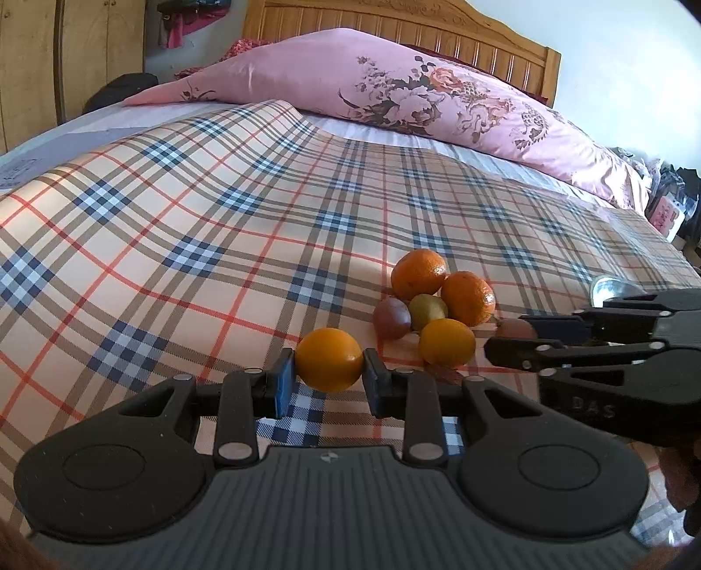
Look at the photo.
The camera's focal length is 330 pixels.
Width-wise, the small round orange fruit near (419, 272) comes in at 4 cm.
The estimated depth of the plaid bedspread near (196, 244) from the camera is 25 cm.
Measured from the camera, the small round orange fruit near (419, 272) is 23 cm away.
